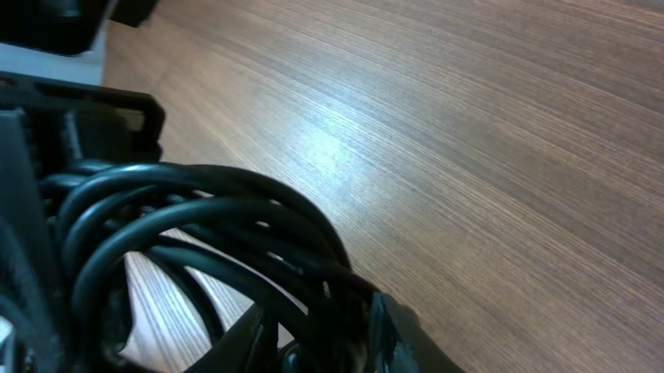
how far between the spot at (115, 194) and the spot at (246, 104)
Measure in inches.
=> 16.4
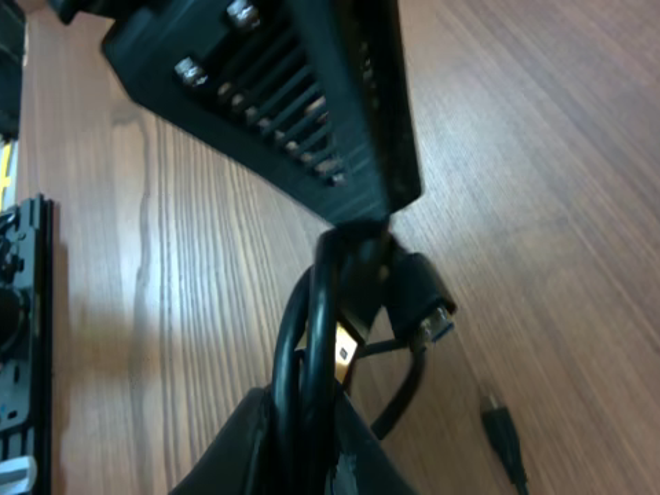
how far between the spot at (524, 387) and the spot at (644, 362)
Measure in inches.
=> 2.8
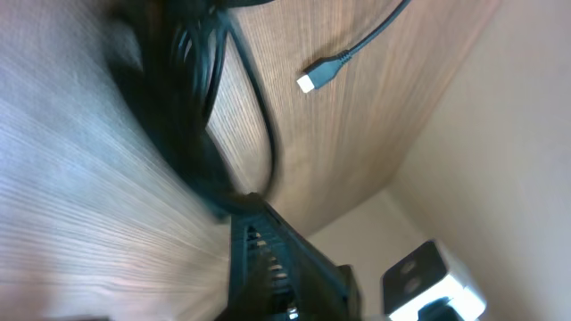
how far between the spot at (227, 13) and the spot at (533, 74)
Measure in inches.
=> 15.8
